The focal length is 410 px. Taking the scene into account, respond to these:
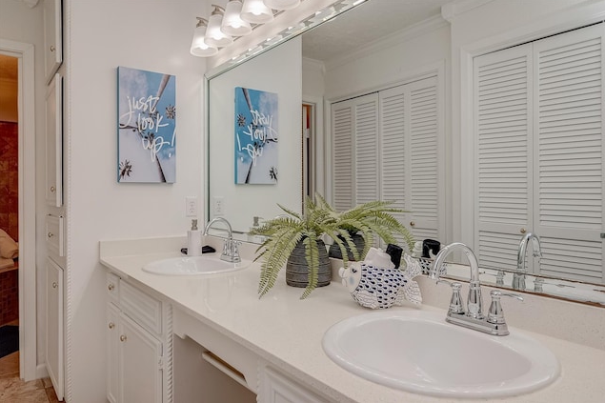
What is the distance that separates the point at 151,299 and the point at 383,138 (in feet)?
3.37

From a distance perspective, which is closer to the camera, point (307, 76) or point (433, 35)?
point (433, 35)

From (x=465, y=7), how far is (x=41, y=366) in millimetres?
2935

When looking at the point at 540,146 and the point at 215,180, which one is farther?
the point at 215,180

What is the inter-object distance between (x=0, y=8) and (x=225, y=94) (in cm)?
143

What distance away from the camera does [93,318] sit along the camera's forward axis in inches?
80.1

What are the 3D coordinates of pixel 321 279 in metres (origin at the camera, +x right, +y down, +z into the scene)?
(0.07, 0.27, 1.39)

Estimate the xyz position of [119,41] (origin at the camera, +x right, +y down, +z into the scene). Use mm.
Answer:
(-937, -820, 2077)

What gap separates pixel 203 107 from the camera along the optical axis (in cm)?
235

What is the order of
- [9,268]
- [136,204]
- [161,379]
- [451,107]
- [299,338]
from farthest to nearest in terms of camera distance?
[9,268] → [136,204] → [161,379] → [451,107] → [299,338]

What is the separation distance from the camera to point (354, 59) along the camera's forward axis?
144cm

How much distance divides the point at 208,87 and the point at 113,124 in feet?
1.88

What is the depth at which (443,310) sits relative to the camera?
112 centimetres

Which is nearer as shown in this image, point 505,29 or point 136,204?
point 505,29

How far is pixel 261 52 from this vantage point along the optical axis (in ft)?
6.48

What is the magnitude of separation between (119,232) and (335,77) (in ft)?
4.45

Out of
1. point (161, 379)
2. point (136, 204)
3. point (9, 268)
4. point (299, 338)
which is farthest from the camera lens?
point (9, 268)

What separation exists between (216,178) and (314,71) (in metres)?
0.95

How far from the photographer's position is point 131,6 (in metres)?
2.11

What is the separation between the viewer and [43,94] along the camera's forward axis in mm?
2465

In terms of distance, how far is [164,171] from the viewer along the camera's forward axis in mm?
2188

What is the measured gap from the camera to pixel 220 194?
2.29 meters

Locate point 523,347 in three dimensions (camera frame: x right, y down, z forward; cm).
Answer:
(45, 30, 83)
